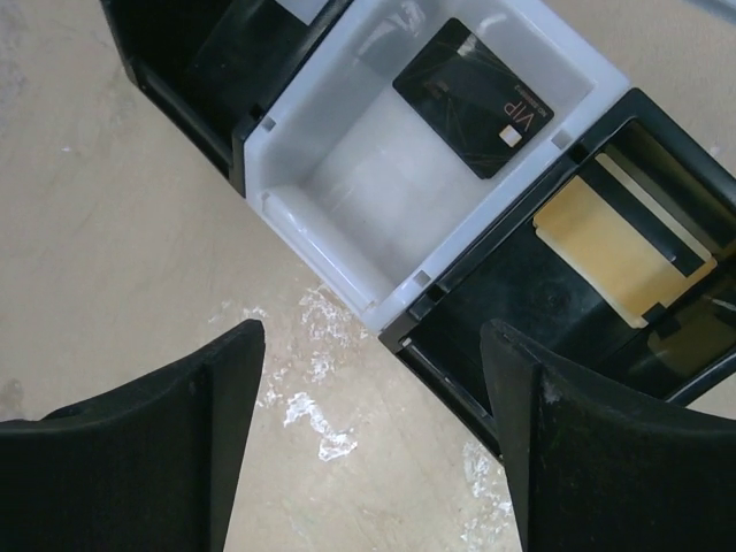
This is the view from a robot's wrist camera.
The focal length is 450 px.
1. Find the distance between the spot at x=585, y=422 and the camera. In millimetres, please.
77 millimetres
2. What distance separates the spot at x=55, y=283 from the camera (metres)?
0.382 metres
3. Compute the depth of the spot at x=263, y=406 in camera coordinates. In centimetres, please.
34.5 centimetres
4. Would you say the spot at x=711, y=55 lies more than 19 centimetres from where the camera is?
yes
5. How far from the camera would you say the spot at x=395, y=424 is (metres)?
0.320 metres
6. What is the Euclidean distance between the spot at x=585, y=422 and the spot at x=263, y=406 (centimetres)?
30.3 centimetres
